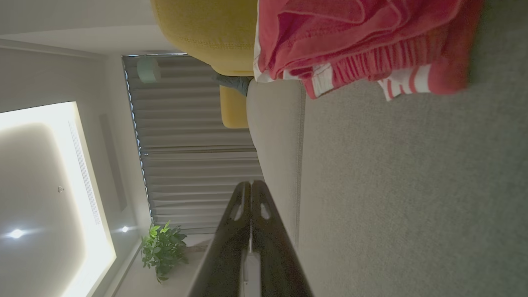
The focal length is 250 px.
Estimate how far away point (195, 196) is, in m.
4.265
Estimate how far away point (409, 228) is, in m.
0.164
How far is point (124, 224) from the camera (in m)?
4.065
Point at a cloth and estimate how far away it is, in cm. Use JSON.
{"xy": [354, 25], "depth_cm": 12.1}
